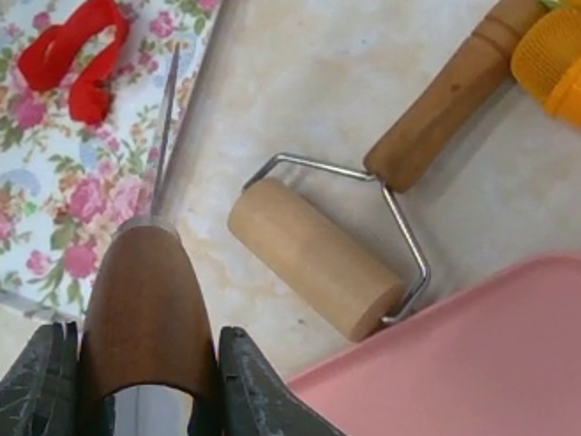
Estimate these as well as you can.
how far between the spot at pixel column 322, row 180 and the spot at pixel column 535, row 362
(A) 24.9cm
(B) 14.6cm
(B) 14.6cm
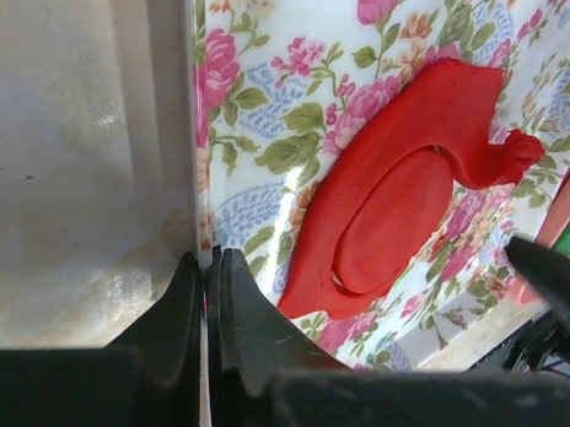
how far between the spot at pixel column 285, row 192 and the spot at pixel column 30, row 160
(A) 7.6cm
(B) 4.2cm
(A) 7.6cm
